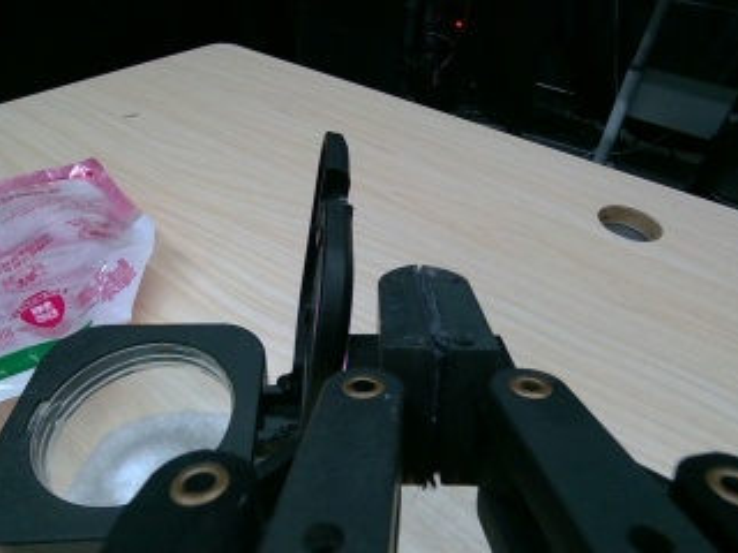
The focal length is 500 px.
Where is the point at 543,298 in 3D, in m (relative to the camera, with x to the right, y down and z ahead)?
(0.113, 0.014, 0.322)

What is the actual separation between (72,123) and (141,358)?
385mm

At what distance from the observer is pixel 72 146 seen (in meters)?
0.43

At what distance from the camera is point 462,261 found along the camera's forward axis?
34.5 centimetres

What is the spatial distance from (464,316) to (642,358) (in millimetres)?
249

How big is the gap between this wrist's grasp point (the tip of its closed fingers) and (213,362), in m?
0.09

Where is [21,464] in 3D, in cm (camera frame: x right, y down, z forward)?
(-9.6, 5.2, 13.8)

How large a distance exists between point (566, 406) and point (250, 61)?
63.5 cm

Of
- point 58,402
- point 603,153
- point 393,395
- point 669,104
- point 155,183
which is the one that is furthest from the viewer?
point 603,153

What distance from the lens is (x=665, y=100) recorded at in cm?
137.7

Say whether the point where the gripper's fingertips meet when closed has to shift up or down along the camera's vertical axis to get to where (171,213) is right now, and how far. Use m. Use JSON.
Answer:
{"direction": "up", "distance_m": 0.053}

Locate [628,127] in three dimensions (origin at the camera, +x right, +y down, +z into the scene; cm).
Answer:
(83.1, -47.7, 158.7)

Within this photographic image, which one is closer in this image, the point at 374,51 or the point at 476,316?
the point at 476,316

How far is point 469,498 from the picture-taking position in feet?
0.72

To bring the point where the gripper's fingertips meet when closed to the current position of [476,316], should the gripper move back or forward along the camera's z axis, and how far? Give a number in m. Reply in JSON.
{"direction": "back", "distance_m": 0.024}

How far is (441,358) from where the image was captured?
0.08 m

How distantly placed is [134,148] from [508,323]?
13.61 inches

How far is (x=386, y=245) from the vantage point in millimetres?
354

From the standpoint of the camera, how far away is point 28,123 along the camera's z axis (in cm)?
45.7

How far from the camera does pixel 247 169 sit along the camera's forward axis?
418mm

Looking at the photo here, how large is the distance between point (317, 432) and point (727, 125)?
1.09 metres

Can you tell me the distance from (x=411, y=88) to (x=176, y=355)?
175.0 cm

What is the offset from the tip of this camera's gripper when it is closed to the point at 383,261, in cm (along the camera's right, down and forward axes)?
(0.0, -1.7, 22.8)

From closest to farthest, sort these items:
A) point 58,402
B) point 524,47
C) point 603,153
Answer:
point 58,402, point 603,153, point 524,47

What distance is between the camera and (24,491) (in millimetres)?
132

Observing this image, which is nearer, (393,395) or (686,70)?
(393,395)

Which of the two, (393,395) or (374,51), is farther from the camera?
(374,51)
